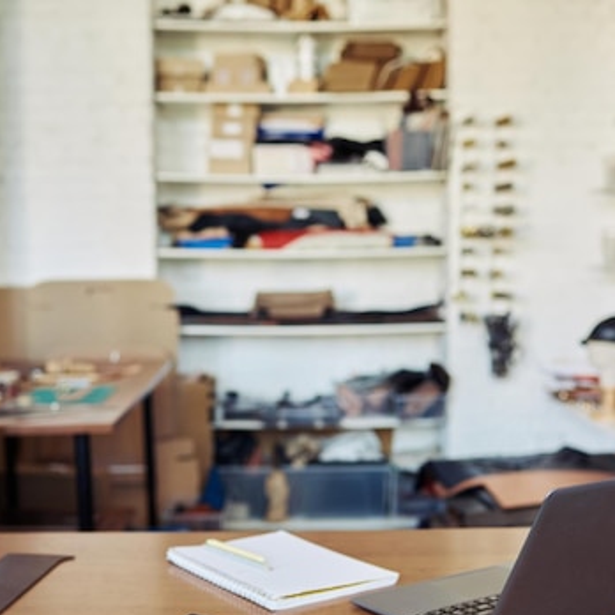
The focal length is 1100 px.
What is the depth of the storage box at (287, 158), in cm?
518.0
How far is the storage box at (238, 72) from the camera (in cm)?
514.1
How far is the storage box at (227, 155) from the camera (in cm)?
518.8
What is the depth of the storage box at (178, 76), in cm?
514.5
